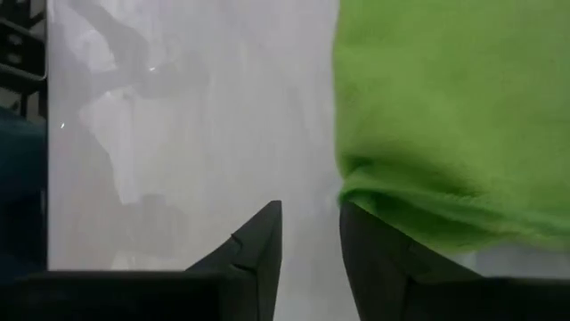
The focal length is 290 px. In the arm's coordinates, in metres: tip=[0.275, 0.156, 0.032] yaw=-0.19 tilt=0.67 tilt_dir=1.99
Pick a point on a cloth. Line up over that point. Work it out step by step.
Cloth: at (414, 160)
Going straight down, the gripper lands at: (338, 210)
Gap right in the picture ≈ 0.035 m
Gap up in the picture ≈ 0.018 m
Picture right, in the arm's axes = (cos(yaw), sin(yaw)) = (cos(-0.19), sin(-0.19)) = (0.982, -0.189)
Picture up, in the arm's axes = (-sin(yaw), cos(yaw)) = (0.189, 0.982)
Move = gap right × picture right + gap up × picture up = 0.035 × (0.982, -0.189) + 0.018 × (0.189, 0.982) = (0.038, 0.011) m
New position = tip + move = (0.275, 0.156) + (0.038, 0.011) = (0.313, 0.167) m
Distance to move = √(0.038² + 0.011²) = 0.040 m
Lined up before moving (within 0.02 m)? 0.040 ≥ 0.02, so no
